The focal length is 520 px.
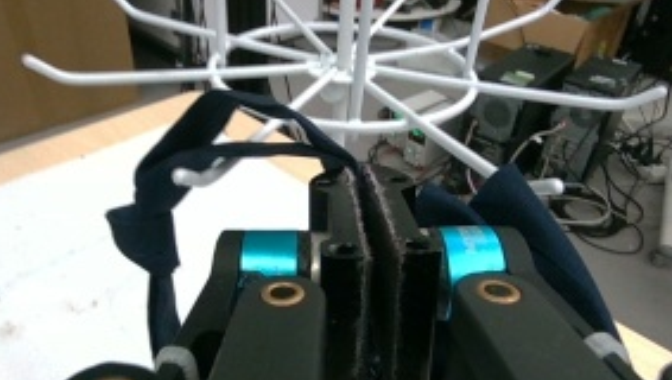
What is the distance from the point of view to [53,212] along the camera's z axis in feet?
1.424

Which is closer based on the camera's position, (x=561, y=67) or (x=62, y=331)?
(x=62, y=331)

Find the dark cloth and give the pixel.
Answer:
(157,184)

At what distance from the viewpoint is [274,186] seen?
1.595 ft

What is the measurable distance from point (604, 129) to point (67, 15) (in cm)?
184.3

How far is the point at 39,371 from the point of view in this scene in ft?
1.006

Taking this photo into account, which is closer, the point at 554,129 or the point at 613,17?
the point at 554,129

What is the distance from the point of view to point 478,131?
157.8cm

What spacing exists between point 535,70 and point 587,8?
1.198 m

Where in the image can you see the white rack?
(347, 70)

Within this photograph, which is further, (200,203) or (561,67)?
(561,67)

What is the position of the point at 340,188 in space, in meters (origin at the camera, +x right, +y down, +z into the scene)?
(0.001, 0.000, 0.105)

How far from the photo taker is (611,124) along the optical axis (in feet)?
5.257

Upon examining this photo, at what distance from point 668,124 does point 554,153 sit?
861 mm

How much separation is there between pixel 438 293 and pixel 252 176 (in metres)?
0.431

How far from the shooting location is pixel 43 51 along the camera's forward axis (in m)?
1.808

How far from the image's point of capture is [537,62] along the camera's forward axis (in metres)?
1.621

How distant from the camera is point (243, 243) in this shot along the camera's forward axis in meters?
0.088

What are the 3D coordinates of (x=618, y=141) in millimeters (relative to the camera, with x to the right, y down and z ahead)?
(948, -164, 1794)
